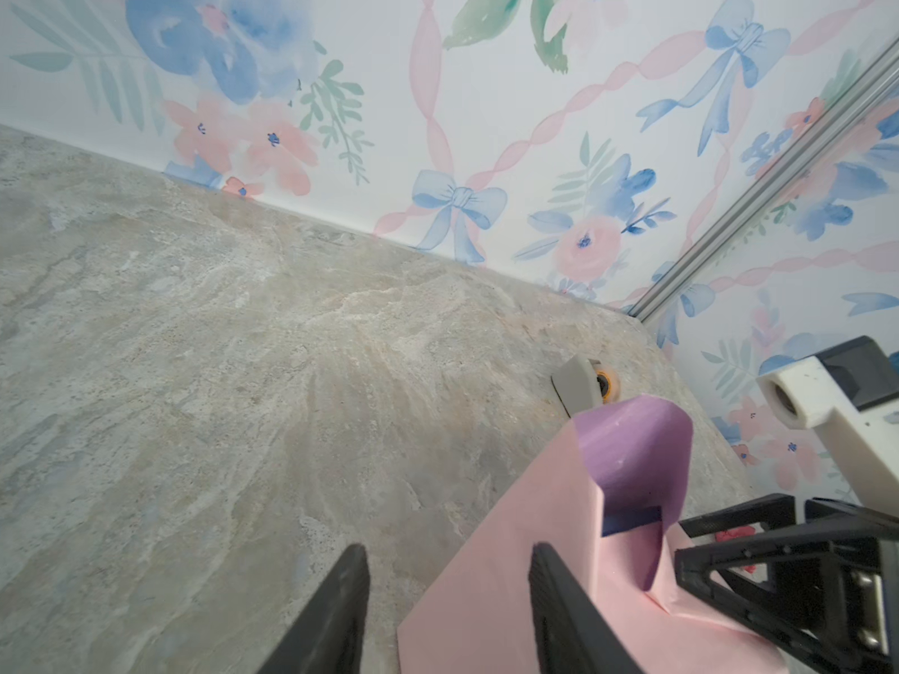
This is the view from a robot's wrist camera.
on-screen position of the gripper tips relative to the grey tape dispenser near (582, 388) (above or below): below
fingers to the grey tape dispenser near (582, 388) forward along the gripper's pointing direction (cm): 31.3
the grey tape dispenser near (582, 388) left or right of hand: right
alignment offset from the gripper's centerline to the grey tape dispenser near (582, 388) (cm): 15.2 right, then 15.9 down
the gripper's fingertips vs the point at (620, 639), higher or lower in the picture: higher
